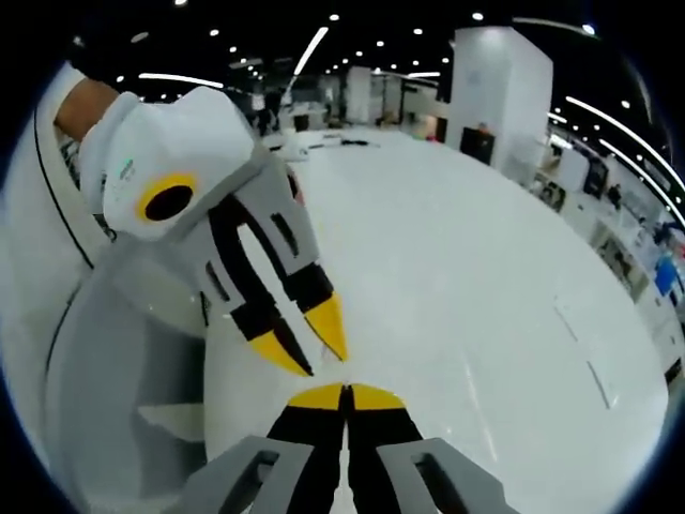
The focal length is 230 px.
Q1. I'd like to know the distance between the spot at <209, 278> and the spot at <213, 390>. [inches]
A1. 6.1 in.

Q2. Depth of the spot at <208, 226> from the viewer? [inches]
A2. 4.2 in.

Q3. Could you work out the distance between the spot at <461, 182> and the spot at <277, 238>? [inches]
A3. 18.3 in.

Q4. Any idea how far the spot at <222, 377> is from the spot at <483, 203>? [inches]
A4. 19.8 in.

Q5. So how far away from us is the spot at <483, 203> in this picture? [inches]
A5. 14.5 in.

